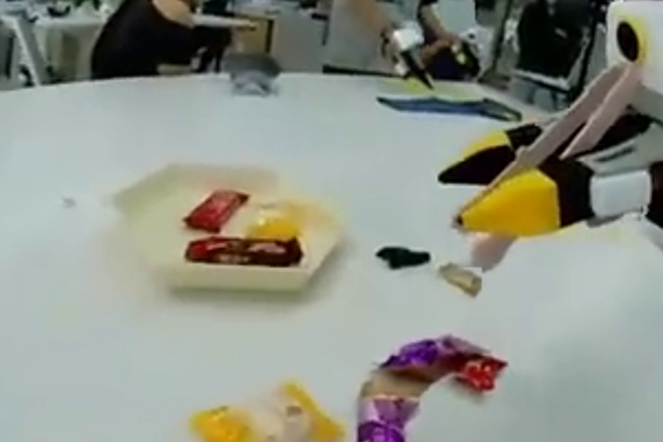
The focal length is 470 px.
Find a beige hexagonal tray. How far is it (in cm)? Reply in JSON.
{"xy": [151, 208], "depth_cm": 43.4}
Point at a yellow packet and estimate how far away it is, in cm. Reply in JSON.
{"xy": [250, 436], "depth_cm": 22.7}
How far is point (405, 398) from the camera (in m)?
0.27
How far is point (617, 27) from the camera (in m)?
0.19
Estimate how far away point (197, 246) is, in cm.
38.1
